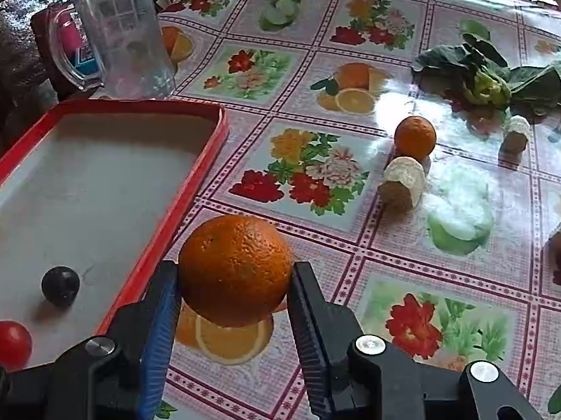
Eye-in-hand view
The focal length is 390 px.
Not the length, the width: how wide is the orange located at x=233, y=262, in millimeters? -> 32 mm
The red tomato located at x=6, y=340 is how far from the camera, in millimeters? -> 192 mm
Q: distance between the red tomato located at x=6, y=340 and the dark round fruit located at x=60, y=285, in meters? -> 0.052 m
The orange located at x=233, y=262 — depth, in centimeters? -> 10.4 cm
